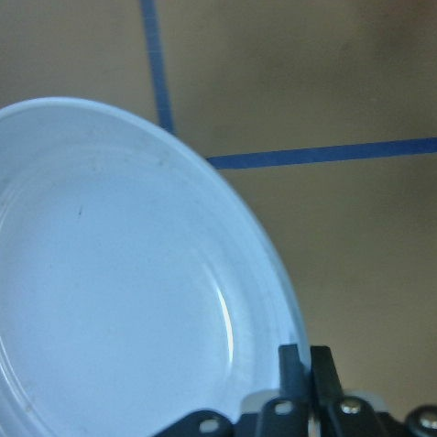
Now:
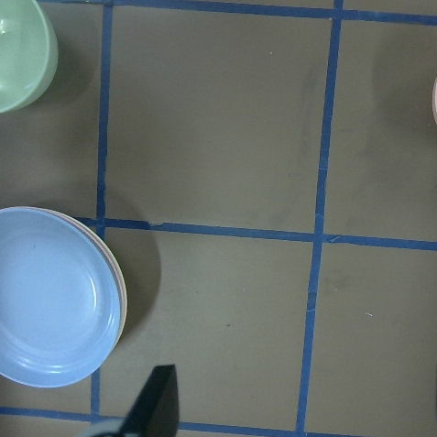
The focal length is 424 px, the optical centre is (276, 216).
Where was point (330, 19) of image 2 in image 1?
out of view
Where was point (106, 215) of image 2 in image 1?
out of view
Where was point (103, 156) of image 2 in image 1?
out of view
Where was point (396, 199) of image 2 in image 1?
[282, 81]
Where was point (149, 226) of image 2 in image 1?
out of view
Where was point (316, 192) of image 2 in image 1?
[151, 93]
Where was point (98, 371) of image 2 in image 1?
out of view
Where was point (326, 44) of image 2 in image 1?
out of view
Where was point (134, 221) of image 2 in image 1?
out of view
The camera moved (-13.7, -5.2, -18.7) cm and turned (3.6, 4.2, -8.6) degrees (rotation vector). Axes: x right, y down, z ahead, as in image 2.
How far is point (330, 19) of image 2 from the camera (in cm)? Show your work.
Same point in image 1: out of view, so can't triangulate
Estimated depth ≈ 44.9 cm
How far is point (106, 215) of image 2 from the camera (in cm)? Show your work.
Same point in image 1: out of view, so can't triangulate
Estimated depth ≈ 48.0 cm
